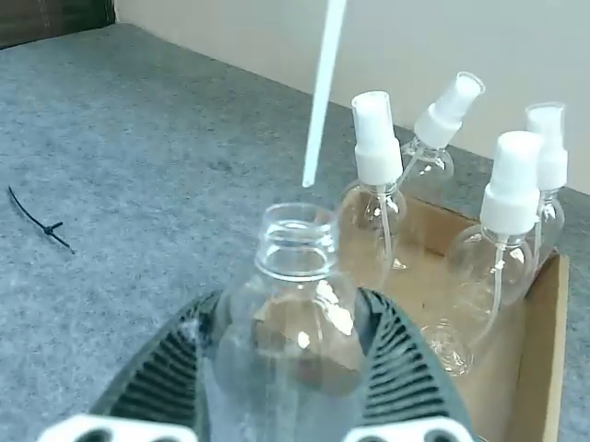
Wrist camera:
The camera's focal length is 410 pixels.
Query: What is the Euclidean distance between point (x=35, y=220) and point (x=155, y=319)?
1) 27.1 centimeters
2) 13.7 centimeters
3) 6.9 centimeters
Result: 2) 13.7 centimeters
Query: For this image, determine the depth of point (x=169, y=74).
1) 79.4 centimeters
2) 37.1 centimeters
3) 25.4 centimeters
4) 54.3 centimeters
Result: 4) 54.3 centimeters
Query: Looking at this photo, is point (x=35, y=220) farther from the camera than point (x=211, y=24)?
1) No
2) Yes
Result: 1) No
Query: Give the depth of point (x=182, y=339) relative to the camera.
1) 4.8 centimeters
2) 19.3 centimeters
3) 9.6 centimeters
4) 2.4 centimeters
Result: 3) 9.6 centimeters
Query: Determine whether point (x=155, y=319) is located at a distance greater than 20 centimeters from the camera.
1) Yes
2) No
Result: 1) Yes
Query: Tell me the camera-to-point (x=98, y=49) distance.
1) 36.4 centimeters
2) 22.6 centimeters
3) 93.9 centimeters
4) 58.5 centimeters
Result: 4) 58.5 centimeters
